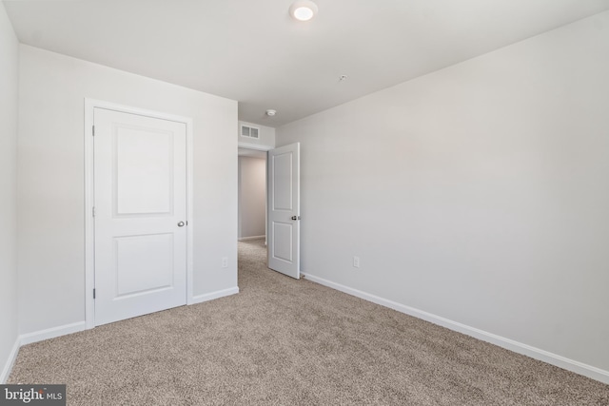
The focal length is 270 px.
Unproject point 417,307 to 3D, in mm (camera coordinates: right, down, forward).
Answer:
(1150, 1067, 2748)

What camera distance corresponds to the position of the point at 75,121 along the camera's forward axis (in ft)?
7.76

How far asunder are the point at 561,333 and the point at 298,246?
2.81m

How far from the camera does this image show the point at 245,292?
3.41 metres

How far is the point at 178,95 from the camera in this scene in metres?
2.93

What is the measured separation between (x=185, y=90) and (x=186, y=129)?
1.40 ft

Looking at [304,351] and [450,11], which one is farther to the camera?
[304,351]

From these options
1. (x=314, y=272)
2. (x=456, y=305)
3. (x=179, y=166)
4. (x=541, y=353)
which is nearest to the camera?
(x=541, y=353)

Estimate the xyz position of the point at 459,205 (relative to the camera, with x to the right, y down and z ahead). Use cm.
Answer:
(140, 3, 244)

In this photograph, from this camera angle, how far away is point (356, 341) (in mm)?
2244

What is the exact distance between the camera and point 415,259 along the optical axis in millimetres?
2762

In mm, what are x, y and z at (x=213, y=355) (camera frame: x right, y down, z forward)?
(-688, 1152, 2039)

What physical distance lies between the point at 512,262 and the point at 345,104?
2452 mm

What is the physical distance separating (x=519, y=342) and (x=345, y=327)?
4.44 ft

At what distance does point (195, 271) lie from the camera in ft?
10.1

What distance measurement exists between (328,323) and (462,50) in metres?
2.66

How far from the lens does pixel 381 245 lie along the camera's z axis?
3.08 meters

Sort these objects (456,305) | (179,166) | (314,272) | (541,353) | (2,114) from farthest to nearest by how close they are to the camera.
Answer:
(314,272), (179,166), (456,305), (541,353), (2,114)

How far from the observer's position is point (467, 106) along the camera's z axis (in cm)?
238

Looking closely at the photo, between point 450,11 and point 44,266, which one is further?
point 44,266

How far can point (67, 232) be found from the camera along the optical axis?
7.65ft

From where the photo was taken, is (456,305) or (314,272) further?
(314,272)

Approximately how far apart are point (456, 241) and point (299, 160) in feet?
7.50
